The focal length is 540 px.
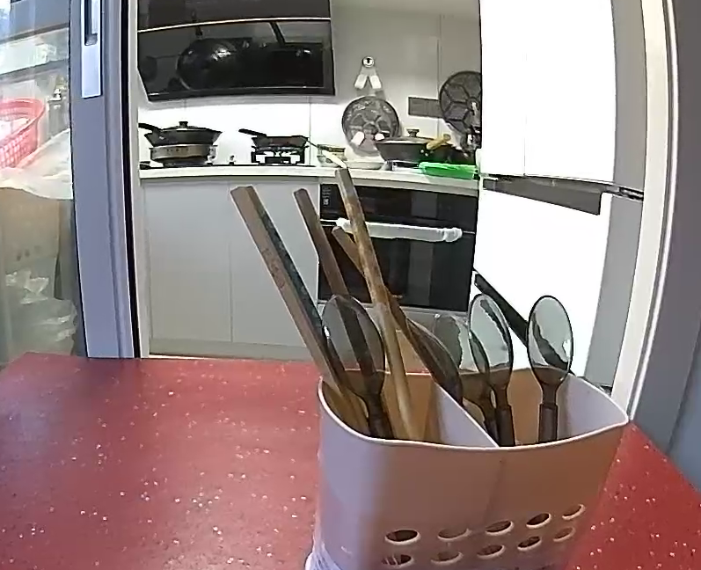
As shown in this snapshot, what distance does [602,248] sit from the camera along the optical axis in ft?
2.310

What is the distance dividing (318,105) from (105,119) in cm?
192.8

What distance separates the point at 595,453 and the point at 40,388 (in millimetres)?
552

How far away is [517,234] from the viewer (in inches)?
45.36

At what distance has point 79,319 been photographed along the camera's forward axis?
0.685 m

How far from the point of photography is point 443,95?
2.369 m

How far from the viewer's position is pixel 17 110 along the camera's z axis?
2.037 ft

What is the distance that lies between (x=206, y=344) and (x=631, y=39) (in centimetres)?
191.0

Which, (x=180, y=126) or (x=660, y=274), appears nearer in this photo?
(x=660, y=274)

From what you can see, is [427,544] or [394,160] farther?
[394,160]

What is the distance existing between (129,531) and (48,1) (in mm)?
642

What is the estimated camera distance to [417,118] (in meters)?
2.409

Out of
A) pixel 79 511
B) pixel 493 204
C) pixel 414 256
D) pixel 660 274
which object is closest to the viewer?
pixel 79 511

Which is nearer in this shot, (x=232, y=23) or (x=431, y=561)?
(x=431, y=561)

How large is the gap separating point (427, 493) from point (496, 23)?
53.31 inches

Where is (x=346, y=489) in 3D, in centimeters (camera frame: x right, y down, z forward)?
(0.0, 8.4, 21.6)

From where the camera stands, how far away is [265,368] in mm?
627

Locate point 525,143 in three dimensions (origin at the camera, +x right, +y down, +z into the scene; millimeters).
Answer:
(373, -310, 1089)

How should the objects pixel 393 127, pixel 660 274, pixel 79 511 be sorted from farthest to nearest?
pixel 393 127, pixel 660 274, pixel 79 511

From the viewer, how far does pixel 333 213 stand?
202.0 centimetres

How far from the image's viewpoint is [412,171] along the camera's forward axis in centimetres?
205.3

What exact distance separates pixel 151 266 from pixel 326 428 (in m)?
2.023

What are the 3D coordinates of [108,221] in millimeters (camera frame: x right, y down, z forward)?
(-286, -88, 616)
